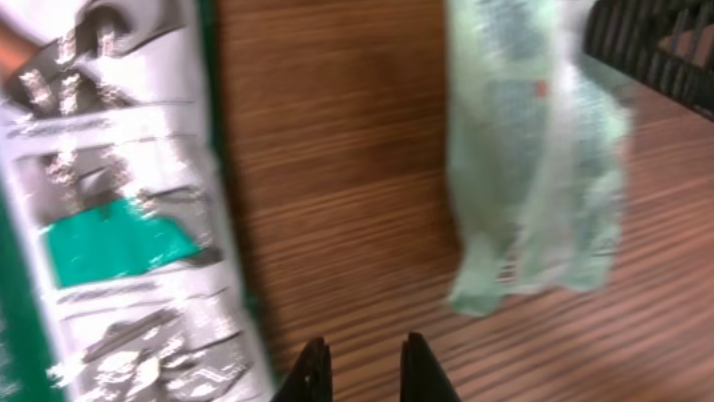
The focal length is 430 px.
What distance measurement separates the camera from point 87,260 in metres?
0.12

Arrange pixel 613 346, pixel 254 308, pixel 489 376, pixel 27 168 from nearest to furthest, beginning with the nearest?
pixel 27 168, pixel 254 308, pixel 489 376, pixel 613 346

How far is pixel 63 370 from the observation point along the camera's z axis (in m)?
0.13

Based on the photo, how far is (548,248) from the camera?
151 millimetres

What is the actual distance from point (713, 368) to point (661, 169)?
0.423ft

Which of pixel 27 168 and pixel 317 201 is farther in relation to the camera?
pixel 317 201

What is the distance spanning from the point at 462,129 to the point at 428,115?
0.96 inches

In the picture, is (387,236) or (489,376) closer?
(387,236)

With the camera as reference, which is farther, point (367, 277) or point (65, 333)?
point (367, 277)

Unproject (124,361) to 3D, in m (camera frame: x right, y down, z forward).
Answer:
(-0.070, 0.049, 0.131)

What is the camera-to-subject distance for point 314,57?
15.1 cm

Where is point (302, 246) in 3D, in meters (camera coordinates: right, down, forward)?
(-0.020, 0.017, 0.157)

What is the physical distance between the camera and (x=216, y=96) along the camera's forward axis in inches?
5.46

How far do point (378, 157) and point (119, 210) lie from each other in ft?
0.28

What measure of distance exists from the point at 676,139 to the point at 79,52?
0.828 feet

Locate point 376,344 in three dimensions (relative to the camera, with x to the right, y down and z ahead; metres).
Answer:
(0.008, 0.057, 0.170)

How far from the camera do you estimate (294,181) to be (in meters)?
0.15

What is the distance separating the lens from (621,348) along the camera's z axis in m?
0.21

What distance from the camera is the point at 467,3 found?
137mm

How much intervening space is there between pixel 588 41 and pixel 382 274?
0.11 meters

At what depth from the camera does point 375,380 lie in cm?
17.2

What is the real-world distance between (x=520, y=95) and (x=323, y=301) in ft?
0.33

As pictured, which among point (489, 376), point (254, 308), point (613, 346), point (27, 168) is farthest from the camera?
point (613, 346)
